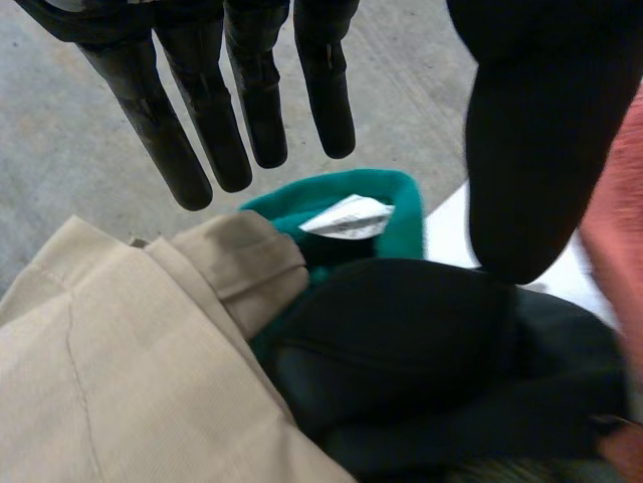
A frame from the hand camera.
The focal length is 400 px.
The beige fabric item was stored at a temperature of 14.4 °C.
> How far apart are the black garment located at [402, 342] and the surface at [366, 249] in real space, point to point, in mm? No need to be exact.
70 mm
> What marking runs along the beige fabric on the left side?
A thin, slightly wavy line like a seam or crease runs down it.
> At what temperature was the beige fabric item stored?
It was stored at 14.4 °C.
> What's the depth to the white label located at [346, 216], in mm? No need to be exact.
202 mm
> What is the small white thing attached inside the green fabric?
It looks like a clothing label.
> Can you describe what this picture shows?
Black robot fingers reach over a pile of fabric items in beige, teal, black and reddish colors, with a gray floor behind them.
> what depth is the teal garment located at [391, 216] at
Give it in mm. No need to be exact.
190 mm
